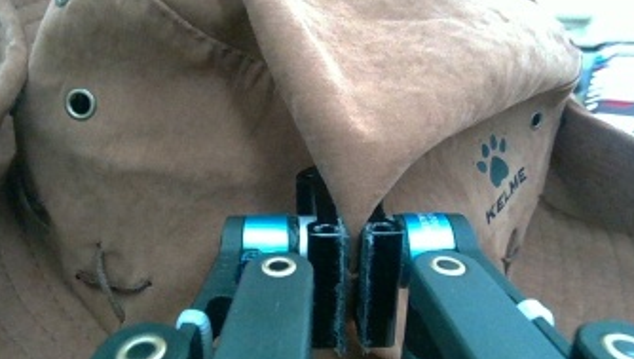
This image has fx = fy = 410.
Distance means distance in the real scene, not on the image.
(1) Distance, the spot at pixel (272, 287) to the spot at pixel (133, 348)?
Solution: about 0.9 inches
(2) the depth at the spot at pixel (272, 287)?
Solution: about 2.7 inches
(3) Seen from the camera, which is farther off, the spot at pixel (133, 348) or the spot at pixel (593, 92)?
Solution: the spot at pixel (593, 92)
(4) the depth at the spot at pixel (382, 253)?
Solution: about 3.4 inches
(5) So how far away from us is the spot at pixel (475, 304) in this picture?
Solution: about 2.6 inches
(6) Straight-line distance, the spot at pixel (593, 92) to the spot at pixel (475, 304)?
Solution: about 68.1 inches
